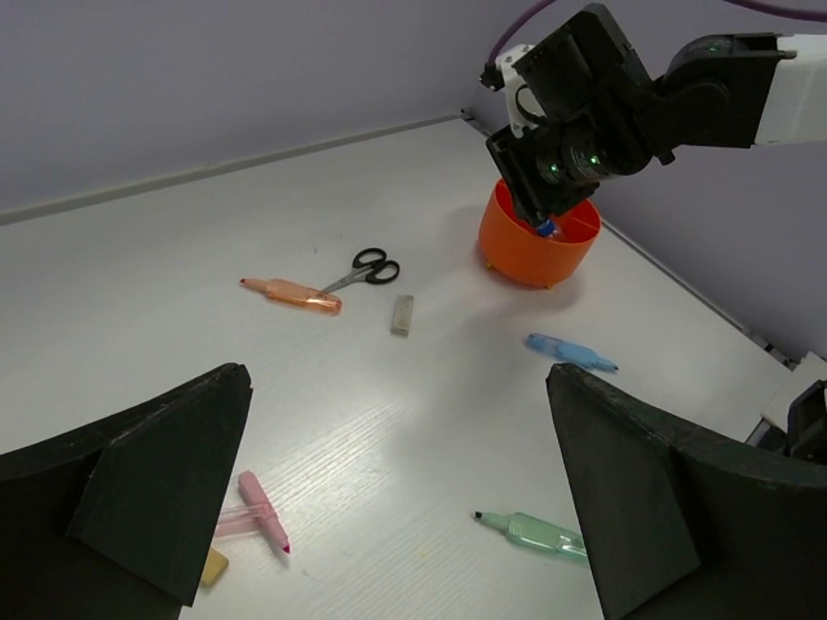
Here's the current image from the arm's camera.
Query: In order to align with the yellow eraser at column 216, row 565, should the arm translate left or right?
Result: left
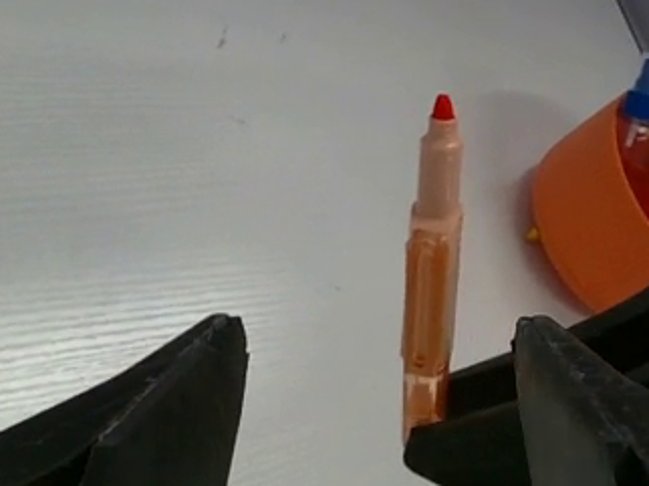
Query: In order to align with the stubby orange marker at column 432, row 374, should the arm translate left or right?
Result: right
